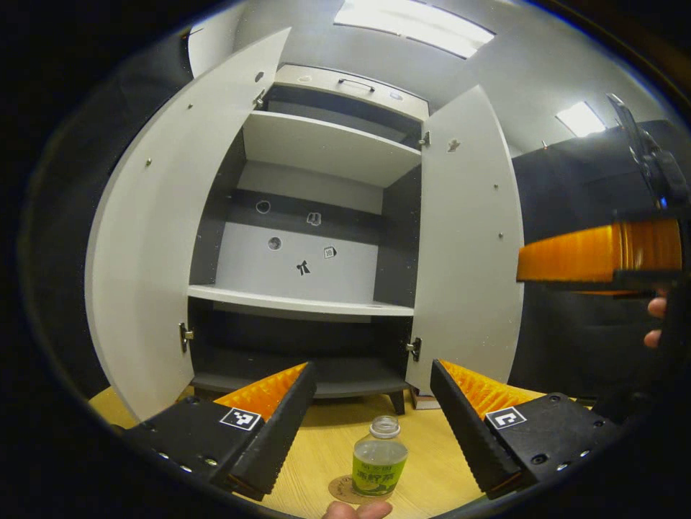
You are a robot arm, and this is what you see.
What's the camera depth reading for the surface at (427, 214)? Give it in cm.
Answer: ~48.6 centimetres
How distant is the surface at (544, 383) from the surface at (346, 182)? Give it in cm.
Answer: ~106.6 centimetres
Which object lies further away from the lens, the surface at (313, 163) or the surface at (353, 432)?
Answer: the surface at (313, 163)
